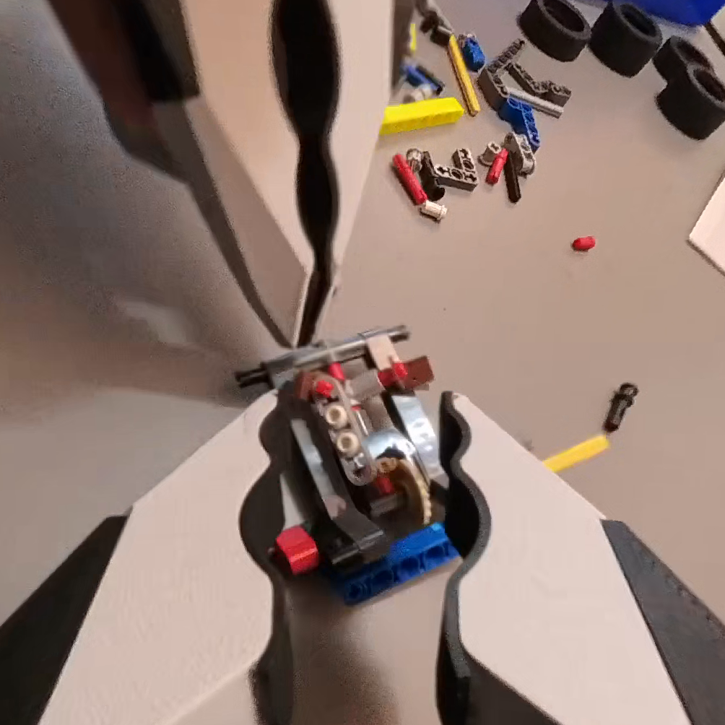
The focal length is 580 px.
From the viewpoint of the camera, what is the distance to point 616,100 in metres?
0.39

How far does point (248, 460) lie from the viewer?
0.10m

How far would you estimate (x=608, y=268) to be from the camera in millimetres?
290

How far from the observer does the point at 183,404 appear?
0.17 meters

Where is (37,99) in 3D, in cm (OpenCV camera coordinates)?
(-10.6, -8.2, 20.6)

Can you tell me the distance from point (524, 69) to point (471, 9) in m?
0.05

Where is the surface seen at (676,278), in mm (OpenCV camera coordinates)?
(162, -39, 309)

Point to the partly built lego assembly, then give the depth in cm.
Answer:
[362, 469], 15.3 cm

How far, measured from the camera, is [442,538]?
5.99 inches

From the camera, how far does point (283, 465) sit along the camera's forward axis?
0.13m

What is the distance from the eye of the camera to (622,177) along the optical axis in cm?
34.2

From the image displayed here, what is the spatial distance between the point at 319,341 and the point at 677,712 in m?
0.14

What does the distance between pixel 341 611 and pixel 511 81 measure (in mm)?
307

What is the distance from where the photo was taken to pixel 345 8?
13.7 cm
